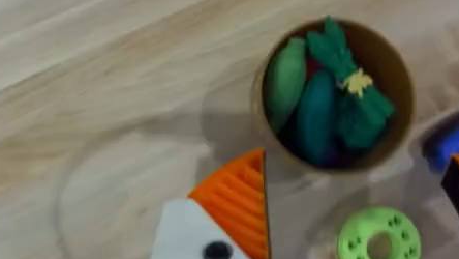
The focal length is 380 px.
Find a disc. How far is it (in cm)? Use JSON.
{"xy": [378, 247], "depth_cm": 41.6}
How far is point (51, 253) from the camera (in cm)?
38.2
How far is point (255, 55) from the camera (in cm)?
43.9
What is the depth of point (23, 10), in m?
0.411
